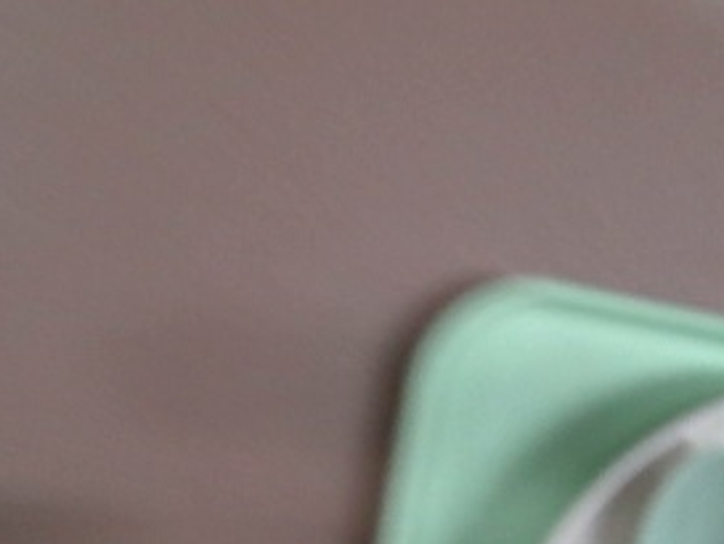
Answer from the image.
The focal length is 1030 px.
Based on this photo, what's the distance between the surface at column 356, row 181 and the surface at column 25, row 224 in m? 0.083
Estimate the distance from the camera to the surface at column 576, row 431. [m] 0.286
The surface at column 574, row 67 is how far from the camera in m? 0.292
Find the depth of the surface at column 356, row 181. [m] 0.274
